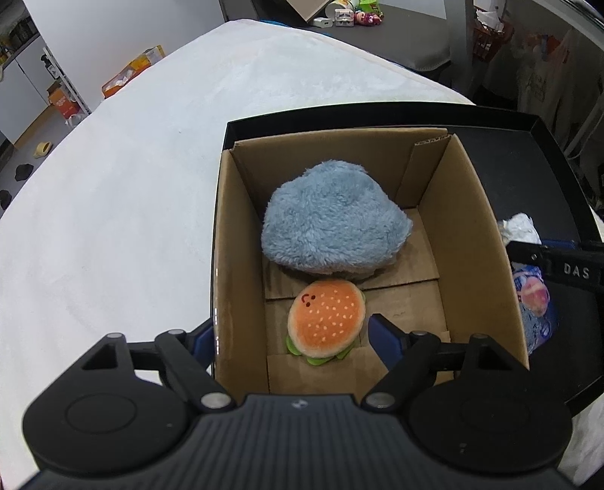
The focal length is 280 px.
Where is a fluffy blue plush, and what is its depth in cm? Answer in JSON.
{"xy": [332, 222], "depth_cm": 15.8}
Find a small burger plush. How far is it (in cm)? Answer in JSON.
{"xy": [326, 323], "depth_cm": 17.9}
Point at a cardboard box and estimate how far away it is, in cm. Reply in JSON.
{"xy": [468, 225], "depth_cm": 15.4}
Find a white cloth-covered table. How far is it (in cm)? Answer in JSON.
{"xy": [113, 188], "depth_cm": 31.5}
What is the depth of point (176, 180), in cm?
29.9
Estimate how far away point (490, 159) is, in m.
0.260
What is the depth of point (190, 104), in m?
0.363
